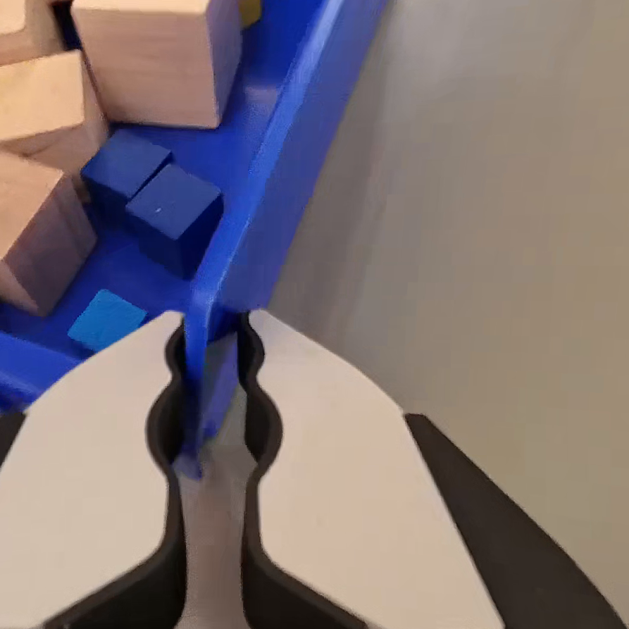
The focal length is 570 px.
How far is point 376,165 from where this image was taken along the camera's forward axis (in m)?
0.243

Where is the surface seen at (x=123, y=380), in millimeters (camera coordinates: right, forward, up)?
(-35, 96, -12)

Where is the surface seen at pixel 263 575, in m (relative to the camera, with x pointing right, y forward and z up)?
(-0.007, 0.067, -0.032)

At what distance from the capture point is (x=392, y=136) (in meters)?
0.251

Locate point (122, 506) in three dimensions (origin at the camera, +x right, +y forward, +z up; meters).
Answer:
(-0.027, 0.072, -0.026)

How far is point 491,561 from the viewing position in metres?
0.073

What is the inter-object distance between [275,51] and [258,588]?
254mm

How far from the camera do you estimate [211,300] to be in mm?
106

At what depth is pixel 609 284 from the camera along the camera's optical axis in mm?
218

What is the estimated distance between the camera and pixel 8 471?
7.4 cm

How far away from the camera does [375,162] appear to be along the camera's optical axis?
9.59 inches

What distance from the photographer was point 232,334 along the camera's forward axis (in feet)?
0.452

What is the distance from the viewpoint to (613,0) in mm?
294
